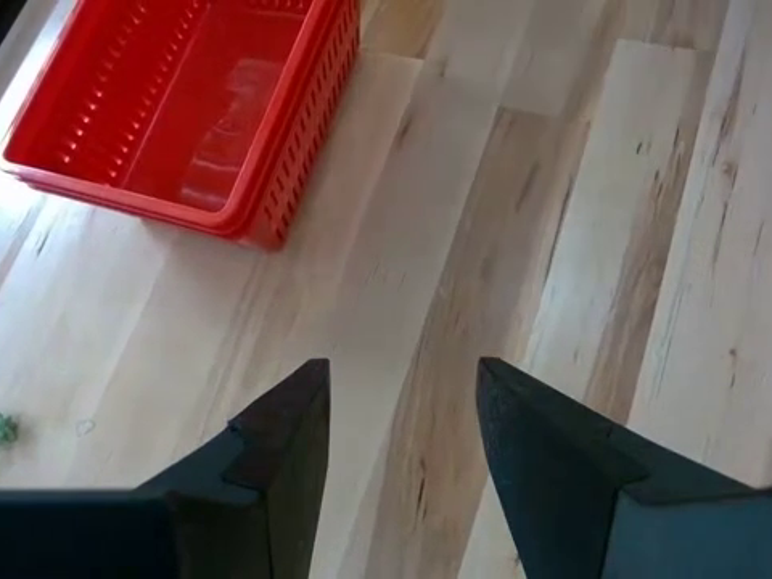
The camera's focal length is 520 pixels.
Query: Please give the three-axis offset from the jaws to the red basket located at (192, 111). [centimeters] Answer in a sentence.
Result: The red basket located at (192, 111) is 10.0 cm left, 5.2 cm up and 19.3 cm forward.
